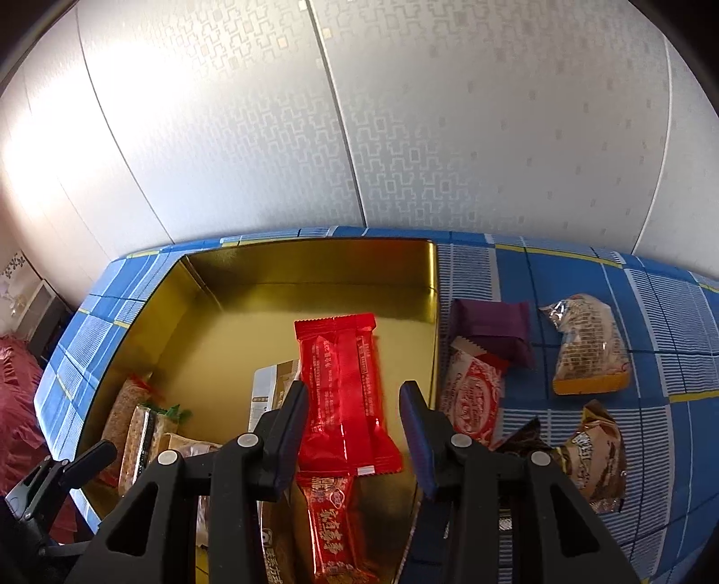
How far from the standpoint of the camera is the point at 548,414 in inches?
5.57

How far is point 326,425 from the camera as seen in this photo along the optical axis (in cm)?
16.1

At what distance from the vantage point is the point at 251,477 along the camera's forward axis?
0.065m

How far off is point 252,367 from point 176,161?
334mm

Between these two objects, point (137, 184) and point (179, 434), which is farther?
point (137, 184)

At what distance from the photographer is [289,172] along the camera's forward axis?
0.982 ft

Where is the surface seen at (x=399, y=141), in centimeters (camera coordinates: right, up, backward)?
(4.7, 17.7, -24.3)

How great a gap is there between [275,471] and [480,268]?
0.759 feet

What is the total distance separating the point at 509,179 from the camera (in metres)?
0.237

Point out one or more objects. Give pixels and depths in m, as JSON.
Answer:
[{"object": "open gold tin", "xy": [315, 256], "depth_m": 0.234}, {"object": "dark red packet", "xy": [333, 526], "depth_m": 0.116}, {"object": "patterned wall", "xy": [405, 135], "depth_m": 0.236}, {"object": "bright red packet", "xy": [342, 391], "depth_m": 0.172}, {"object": "purple packet", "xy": [490, 333], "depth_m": 0.162}]

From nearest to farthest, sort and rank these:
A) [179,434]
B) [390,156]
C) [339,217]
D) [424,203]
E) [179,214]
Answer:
[179,434]
[390,156]
[424,203]
[339,217]
[179,214]

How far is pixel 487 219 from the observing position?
285 millimetres

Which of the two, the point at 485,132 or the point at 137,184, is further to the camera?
the point at 137,184

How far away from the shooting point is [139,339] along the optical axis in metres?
0.219

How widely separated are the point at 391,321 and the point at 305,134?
0.225 m

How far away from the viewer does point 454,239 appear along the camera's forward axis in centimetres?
26.0

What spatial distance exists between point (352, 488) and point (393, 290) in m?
0.158

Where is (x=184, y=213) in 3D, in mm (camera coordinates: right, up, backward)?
(-289, 170, -384)
